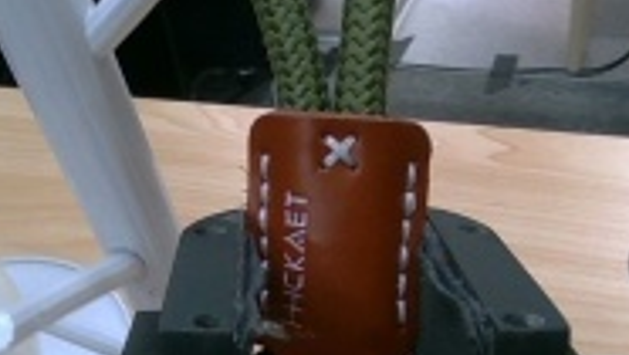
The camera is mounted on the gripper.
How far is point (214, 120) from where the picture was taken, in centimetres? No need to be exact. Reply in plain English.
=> In this image, the depth of point (214, 120) is roughly 45cm.
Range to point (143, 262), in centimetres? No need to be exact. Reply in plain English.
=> The photo places point (143, 262) at a depth of 17cm.
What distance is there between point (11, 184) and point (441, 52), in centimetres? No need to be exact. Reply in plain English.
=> The segment joining point (11, 184) and point (441, 52) has a length of 136cm.
